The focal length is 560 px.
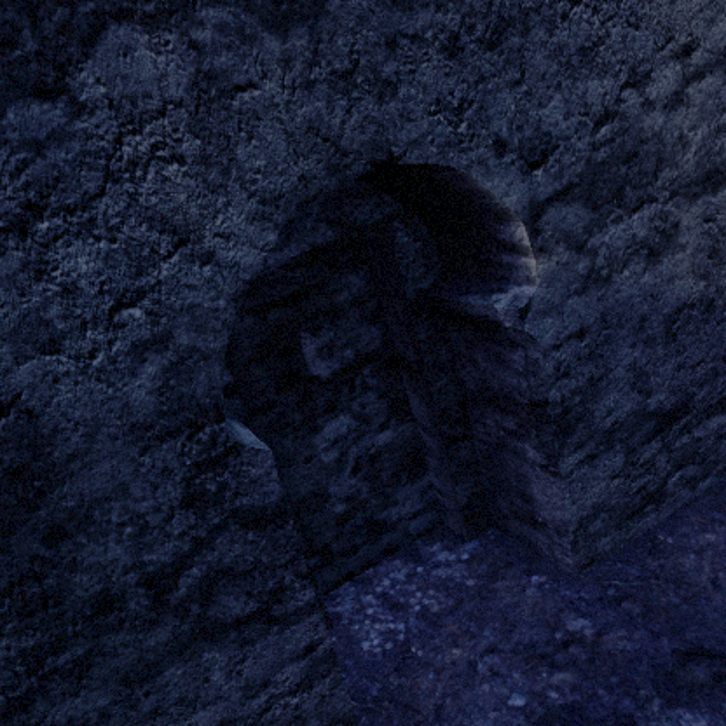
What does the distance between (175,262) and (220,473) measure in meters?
0.62

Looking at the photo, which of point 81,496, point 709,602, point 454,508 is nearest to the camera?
point 81,496

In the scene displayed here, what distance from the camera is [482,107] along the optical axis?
183 centimetres

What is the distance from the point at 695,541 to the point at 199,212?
2.60 meters

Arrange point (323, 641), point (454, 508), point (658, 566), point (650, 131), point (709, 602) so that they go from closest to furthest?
point (323, 641) → point (650, 131) → point (709, 602) → point (658, 566) → point (454, 508)

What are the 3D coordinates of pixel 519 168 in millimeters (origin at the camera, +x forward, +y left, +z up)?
(1945, -474, 594)

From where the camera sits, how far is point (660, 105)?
7.23 ft

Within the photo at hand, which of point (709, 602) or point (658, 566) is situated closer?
point (709, 602)

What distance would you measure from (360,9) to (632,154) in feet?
3.72

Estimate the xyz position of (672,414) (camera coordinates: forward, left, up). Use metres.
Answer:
(2.69, -1.36, -0.26)

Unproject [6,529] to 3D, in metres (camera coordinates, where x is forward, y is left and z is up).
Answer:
(1.32, 0.94, -0.44)

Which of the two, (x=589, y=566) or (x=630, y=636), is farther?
(x=589, y=566)

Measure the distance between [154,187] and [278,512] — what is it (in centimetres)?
101

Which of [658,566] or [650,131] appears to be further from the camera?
[658,566]

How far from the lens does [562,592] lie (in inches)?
101

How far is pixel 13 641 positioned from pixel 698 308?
284 centimetres

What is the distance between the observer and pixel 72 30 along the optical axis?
1.24 metres

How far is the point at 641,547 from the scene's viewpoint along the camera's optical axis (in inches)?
107

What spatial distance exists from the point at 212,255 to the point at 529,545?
86.7 inches

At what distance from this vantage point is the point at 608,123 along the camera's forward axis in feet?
6.88

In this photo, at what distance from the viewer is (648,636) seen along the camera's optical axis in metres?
2.29

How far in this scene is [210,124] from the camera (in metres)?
1.43

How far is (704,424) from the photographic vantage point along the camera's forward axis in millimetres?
2834
